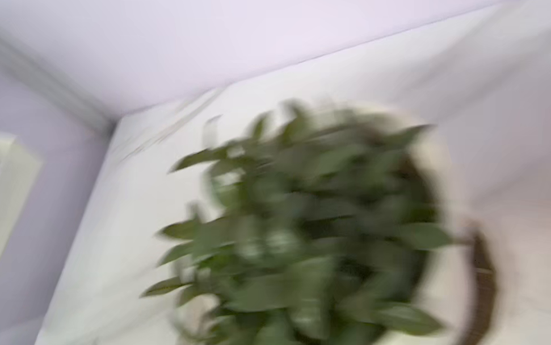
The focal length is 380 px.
- distance camera point x=492, y=173
Give it in metres. Roughly is fine.
- 0.32m
- Please report the distance between the lens and point x=170, y=72. Give it in metres. Roughly is fine.
- 0.62m
- From where this photo was taken, how far away is point x=142, y=168 (metres)? Roughly is fine.
- 0.65m
